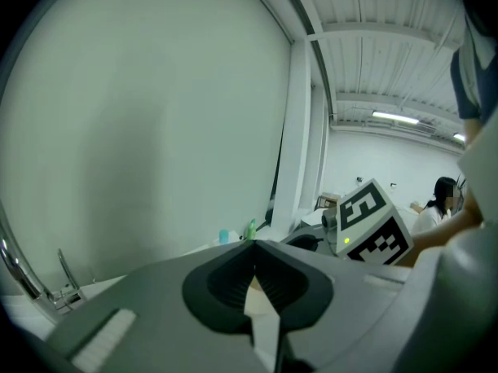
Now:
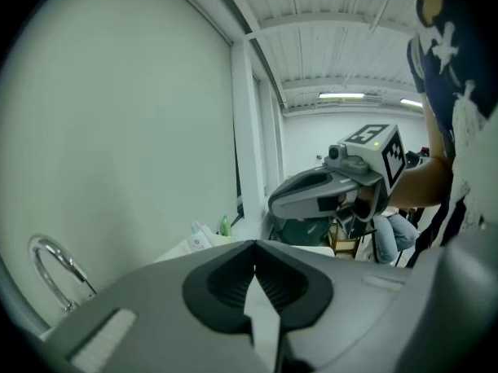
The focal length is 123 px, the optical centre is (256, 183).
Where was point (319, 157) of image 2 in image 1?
[359, 179]
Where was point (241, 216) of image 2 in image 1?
[268, 223]
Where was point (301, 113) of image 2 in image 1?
[349, 129]
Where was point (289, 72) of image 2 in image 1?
[345, 83]
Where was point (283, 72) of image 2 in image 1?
[339, 81]
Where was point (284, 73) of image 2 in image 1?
[340, 83]
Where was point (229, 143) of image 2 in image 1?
[275, 144]
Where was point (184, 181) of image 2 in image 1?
[221, 173]
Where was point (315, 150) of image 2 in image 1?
[357, 171]
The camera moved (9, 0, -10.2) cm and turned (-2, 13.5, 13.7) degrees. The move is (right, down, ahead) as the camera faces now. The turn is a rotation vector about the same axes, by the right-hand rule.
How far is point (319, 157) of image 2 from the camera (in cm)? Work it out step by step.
In image 1: (359, 179)
Lens distortion: too large to triangulate
Depth ~ 366.1 cm
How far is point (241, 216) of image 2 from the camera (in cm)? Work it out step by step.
In image 1: (268, 223)
Lens distortion: small
Corrected for the turn = (268, 223) rotated by (2, -13.5, -13.7) degrees = (248, 218)
Parallax in x = 248 - 241 = 7 px, too small to triangulate
Depth ~ 143.0 cm
